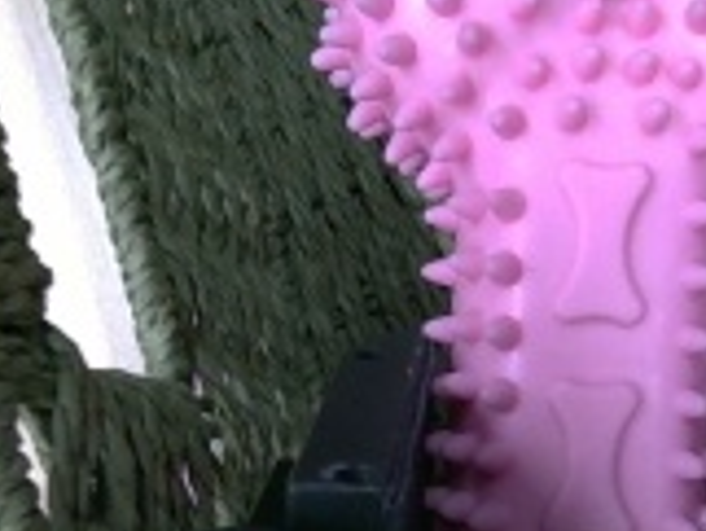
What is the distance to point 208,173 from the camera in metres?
0.19

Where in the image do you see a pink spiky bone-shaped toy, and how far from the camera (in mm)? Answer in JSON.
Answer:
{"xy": [602, 221], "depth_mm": 74}

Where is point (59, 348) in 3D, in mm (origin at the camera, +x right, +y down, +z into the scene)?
(-32, 9, 110)

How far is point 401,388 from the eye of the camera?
0.09 metres

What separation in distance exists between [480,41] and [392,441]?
0.03 metres

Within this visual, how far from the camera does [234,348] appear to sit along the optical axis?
0.545ft

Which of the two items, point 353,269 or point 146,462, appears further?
point 353,269

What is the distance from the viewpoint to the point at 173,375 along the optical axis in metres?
0.14

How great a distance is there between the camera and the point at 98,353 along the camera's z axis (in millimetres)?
229

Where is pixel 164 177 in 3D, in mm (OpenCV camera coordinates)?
(-30, -14, 162)

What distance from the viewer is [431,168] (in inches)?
3.16

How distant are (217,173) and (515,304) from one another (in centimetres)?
12.3

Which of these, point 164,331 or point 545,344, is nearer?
point 545,344

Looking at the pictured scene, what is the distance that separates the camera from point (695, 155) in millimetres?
73

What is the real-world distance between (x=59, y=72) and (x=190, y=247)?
0.10 meters

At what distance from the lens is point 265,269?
0.658 feet

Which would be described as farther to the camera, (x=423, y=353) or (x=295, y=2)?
(x=295, y=2)

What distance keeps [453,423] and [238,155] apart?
14.0cm
